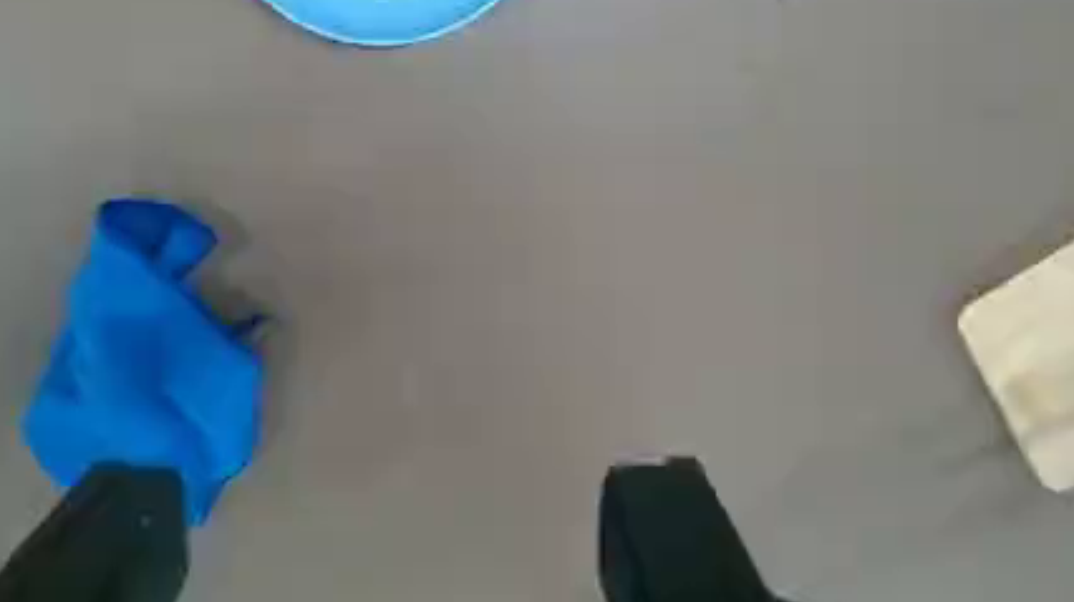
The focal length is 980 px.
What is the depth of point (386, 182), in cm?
60.3
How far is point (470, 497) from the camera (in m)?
0.649
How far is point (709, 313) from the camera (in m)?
0.634
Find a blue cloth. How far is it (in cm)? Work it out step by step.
Position in the image: (147, 384)
Edges: (67, 327), (260, 394)
Span in the image = √((260 - 67)² + (394 - 327)²) = 204 px
Real span ≈ 11.9 cm
Depth = focal length × real span / span in the image = 980 × 11.9 / 204 = 57.2 cm
